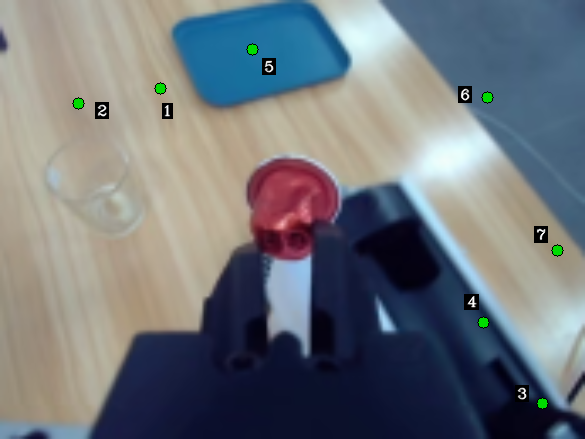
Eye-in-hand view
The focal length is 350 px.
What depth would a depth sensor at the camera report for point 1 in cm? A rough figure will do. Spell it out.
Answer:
Forty-nine centimetres.
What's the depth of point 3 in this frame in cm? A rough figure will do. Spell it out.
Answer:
Fifteen centimetres.
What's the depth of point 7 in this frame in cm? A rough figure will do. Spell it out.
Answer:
Forty-six centimetres.
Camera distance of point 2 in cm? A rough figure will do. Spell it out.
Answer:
Forty-six centimetres.
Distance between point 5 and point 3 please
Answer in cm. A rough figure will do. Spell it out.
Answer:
Fifty-four centimetres.
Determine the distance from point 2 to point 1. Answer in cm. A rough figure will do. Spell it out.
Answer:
Ten centimetres.
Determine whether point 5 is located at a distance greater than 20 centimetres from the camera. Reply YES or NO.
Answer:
YES.
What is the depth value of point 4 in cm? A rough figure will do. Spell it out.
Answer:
Eighteen centimetres.
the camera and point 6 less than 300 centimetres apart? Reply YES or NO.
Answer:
YES.
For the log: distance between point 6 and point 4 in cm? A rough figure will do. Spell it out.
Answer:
One hundred eighty-three centimetres.
